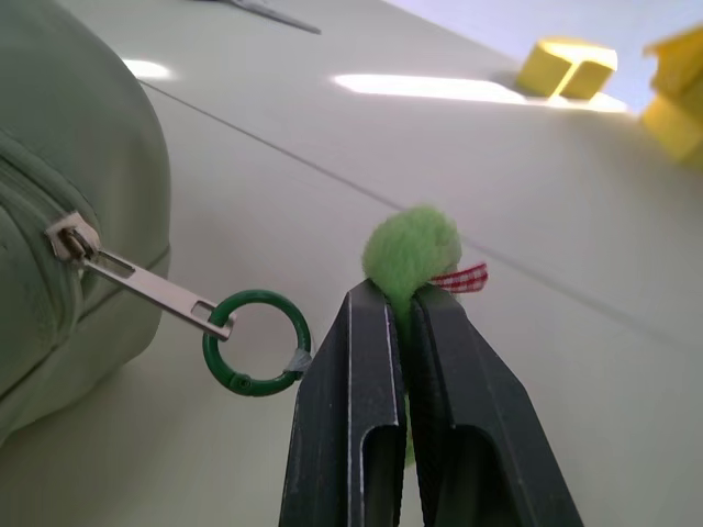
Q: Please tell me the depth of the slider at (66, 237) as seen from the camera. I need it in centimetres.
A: ~9.7 cm
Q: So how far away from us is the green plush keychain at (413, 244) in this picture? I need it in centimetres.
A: ~9.0 cm
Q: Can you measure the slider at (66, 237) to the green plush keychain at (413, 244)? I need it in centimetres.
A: ~7.7 cm
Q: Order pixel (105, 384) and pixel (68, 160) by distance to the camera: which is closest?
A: pixel (68, 160)
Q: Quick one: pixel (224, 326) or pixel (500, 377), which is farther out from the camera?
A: pixel (224, 326)
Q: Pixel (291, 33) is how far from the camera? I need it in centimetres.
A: ~45.1 cm
